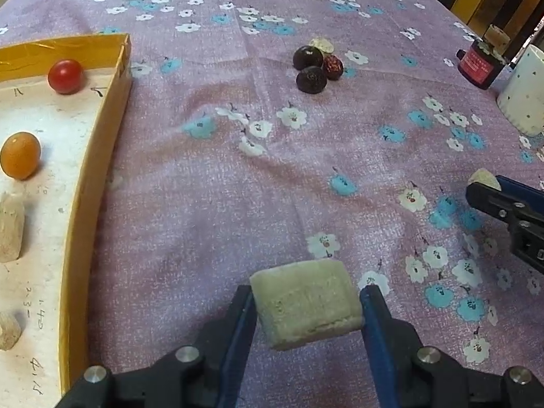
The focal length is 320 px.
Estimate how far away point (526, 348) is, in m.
0.186
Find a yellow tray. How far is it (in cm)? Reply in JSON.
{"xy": [103, 145], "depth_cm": 15.9}
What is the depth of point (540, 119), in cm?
32.7
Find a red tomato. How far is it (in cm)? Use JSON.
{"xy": [64, 76], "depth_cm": 18.0}
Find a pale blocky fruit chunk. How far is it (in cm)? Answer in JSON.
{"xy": [307, 303], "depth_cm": 10.0}
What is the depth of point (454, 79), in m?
0.367
